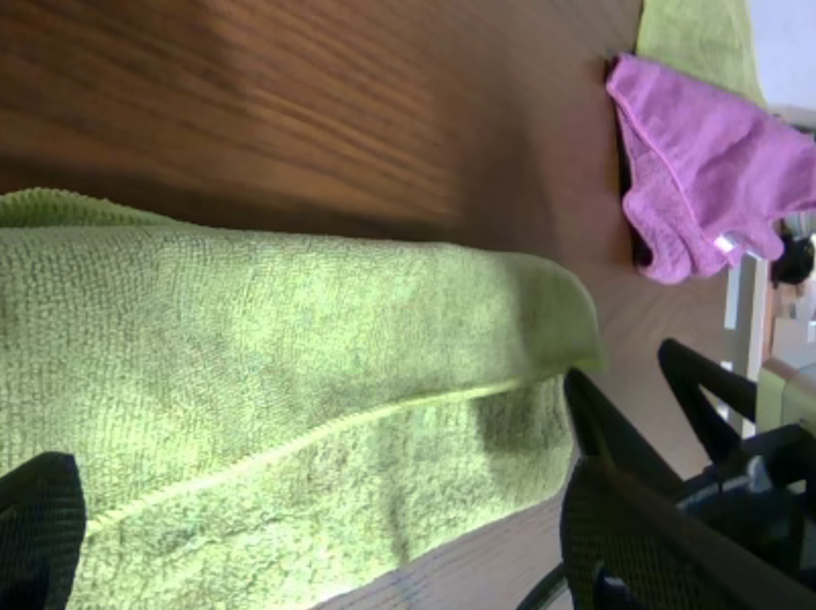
Lateral offset, tool tip to the cloth @ <292, 385>? Report lengths in cm. Number only. Positive means left.
0.6

Forward gap along the approach axis between gripper tips and the cloth @ <292, 385>? Report lengths in cm. Number only.
8.6

